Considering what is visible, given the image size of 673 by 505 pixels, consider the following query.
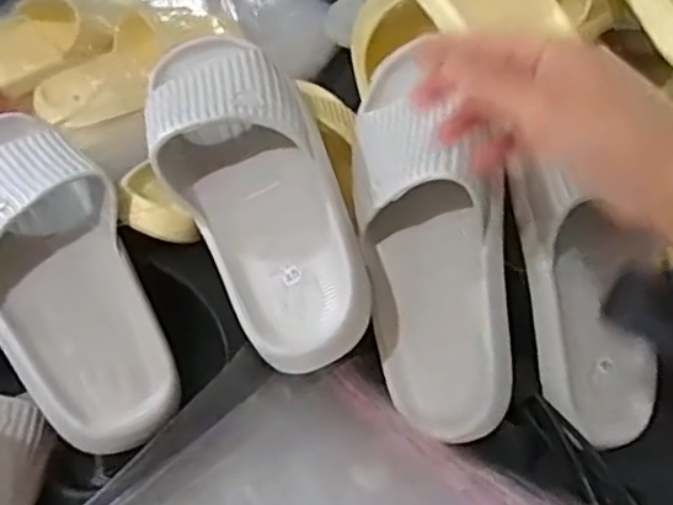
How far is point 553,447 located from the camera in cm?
52.5

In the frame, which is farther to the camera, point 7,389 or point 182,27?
point 182,27

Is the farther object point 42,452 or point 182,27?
point 182,27

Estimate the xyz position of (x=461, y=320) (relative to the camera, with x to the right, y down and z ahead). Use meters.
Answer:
(0.084, 0.046, 0.517)

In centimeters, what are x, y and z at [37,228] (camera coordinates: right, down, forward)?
(-22.0, -1.8, 56.0)

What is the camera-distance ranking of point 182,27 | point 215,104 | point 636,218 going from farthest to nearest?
point 182,27 → point 215,104 → point 636,218

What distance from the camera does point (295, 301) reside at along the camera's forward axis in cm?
49.9

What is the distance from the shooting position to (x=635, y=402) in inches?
21.30

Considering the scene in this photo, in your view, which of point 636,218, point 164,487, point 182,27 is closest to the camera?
point 636,218

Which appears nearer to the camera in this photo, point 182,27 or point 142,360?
point 142,360

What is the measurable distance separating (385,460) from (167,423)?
0.464ft

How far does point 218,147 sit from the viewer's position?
1.923ft

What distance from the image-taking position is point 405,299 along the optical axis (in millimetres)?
548

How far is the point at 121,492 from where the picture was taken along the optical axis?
0.47m

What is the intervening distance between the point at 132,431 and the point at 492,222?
0.885 feet

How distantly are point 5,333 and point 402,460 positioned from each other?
0.27m

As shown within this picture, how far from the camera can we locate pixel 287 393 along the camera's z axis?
1.706 ft

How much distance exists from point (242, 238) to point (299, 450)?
5.79 inches

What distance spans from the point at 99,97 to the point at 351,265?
0.38 m

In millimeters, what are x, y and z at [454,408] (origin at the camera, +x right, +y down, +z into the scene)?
(78, 103, 511)

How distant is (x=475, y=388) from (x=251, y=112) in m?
0.24

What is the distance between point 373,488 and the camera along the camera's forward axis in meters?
0.48

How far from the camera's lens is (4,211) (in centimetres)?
50.2
